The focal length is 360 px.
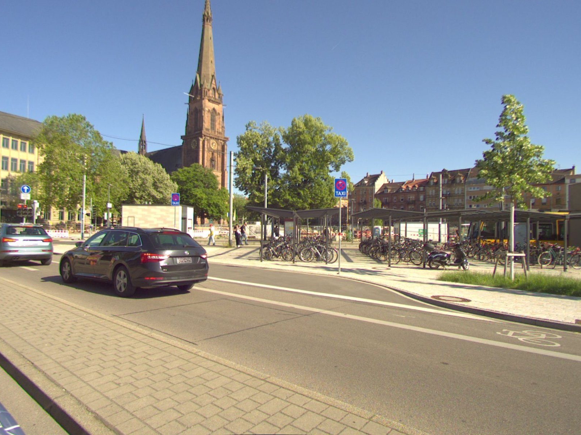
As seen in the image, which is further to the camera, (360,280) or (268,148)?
(268,148)

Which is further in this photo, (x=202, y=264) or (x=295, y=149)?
(x=295, y=149)

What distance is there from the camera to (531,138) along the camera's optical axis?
11880 millimetres

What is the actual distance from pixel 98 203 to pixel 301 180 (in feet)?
114

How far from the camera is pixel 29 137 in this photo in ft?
234

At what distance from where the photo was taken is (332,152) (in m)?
59.7

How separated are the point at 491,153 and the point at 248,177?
48.7 m

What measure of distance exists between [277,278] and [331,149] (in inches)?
2138

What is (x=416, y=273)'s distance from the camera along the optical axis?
14740mm

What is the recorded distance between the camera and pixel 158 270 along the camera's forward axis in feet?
22.8

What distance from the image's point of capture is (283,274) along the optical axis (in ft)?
40.1

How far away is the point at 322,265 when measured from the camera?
54.6 ft

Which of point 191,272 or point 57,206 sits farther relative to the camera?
point 57,206

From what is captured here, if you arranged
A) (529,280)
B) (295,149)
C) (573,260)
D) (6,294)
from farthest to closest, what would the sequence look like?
(295,149) → (573,260) → (529,280) → (6,294)

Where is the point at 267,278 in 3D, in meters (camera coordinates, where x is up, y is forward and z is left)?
(-1.87, 11.41, 0.75)

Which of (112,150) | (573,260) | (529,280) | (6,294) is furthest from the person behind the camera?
(112,150)

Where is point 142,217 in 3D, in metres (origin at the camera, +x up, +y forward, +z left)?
(0.00, 21.83, 9.17)

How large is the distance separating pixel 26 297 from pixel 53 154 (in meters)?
62.3

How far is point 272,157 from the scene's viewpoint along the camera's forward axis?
66.3 metres

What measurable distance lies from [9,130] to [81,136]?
67.8 feet

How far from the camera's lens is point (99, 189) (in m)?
70.6

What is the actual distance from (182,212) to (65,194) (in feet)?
148

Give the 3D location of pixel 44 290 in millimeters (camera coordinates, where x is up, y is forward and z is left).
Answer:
(-1633, 8050, 5676)
